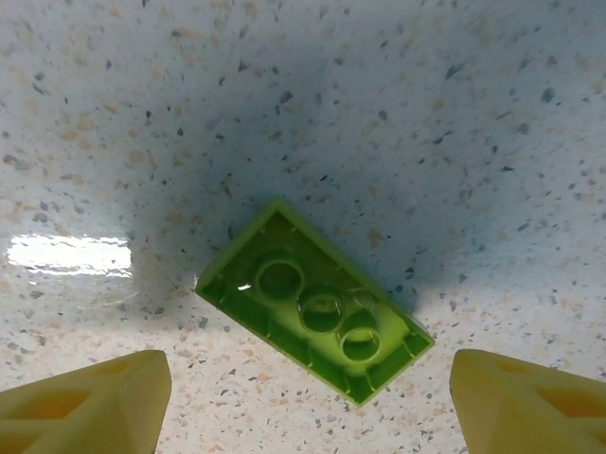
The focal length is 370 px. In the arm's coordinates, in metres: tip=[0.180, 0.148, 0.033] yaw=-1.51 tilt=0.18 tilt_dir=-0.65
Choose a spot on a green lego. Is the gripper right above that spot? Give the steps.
Green lego: at (316, 307)
Where the gripper would land: (304, 338)
Gap right in the image ≈ 0.004 m
Gap up in the image ≈ 0.009 m
Image right, in the arm's axes = (cos(yaw), sin(yaw)) = (cos(-1.51), sin(-1.51)) = (0.061, -0.998)
Image up, in the arm's axes = (-sin(yaw), cos(yaw)) = (0.998, 0.061)
Move = gap right × image right + gap up × image up = 0.004 × (0.061, -0.998) + 0.009 × (0.998, 0.061) = (0.009, -0.003) m
Goal = tip + move = (0.180, 0.148) + (0.009, -0.003) = (0.189, 0.145) m
Distance to move = √(0.009² + (-0.003)²) = 0.009 m
Lined up (within 0.02 m)? 0.009 < 0.02, so yes
